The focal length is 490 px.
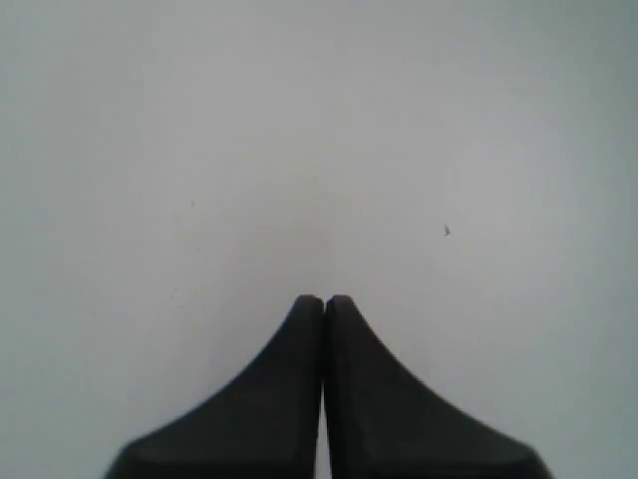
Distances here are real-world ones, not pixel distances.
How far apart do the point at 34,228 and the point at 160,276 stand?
0.124 m

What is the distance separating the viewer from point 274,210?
372mm

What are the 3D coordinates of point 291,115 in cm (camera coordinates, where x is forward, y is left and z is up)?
(39.5, 2.1, 8.3)

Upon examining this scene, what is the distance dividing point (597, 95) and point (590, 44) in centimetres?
4.3

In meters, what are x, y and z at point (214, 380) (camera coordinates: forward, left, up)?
(0.338, 0.071, -0.111)

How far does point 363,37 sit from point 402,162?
11.6cm

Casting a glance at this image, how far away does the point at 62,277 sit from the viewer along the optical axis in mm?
385

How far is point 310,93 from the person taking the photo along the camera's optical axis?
15.65 inches

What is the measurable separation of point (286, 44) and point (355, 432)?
15.61 inches

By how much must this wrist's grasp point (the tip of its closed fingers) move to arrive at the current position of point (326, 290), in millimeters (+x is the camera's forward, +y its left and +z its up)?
(225, -4, -17)

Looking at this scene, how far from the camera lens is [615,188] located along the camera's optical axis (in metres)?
0.330

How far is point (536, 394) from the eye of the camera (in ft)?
0.984

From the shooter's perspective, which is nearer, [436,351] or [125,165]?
[436,351]

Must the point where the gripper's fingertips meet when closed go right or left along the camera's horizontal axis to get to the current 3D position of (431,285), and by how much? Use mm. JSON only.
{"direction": "right", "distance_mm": 75}

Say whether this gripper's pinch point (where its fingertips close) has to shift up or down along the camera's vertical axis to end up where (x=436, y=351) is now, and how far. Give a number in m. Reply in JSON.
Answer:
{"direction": "down", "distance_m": 0.052}

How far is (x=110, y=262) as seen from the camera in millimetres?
382

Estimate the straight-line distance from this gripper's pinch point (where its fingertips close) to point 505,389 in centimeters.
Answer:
22.7

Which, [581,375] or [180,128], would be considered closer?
[581,375]

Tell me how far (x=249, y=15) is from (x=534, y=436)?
0.386 m

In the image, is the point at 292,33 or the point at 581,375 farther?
the point at 292,33

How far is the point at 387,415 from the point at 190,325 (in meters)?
0.309

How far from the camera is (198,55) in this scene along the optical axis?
43.0 cm

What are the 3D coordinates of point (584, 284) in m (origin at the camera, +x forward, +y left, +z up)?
(0.315, -0.169, -0.042)

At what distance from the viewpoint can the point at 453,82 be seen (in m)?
0.377

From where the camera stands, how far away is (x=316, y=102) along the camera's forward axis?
0.394 meters
